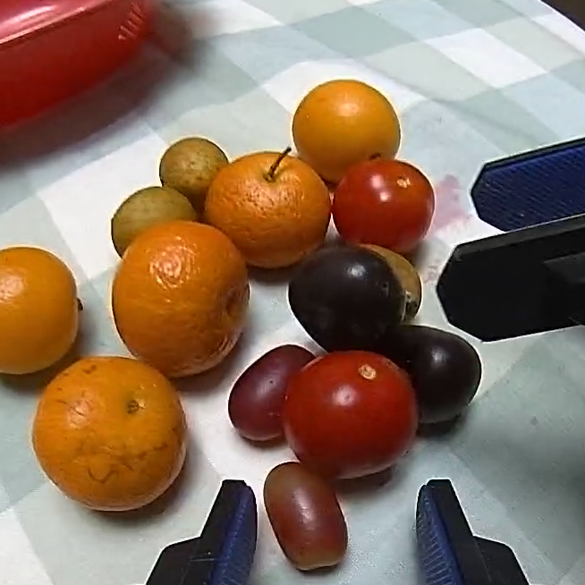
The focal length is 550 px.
Input: Checking: how far is the red tomato located at column 349, row 411 from my camera right now?
A. 24.3 centimetres
B. 11.6 centimetres
Output: B
Input: The red bowl is how far from the camera?
A. 21.0 centimetres
B. 30.1 centimetres
C. 43.1 centimetres
D. 14.7 centimetres
Output: D
Input: teleop here, will the red tomato located at column 349, row 411 fit between the pads at 5 centimetres open?
A. No
B. Yes
Output: B
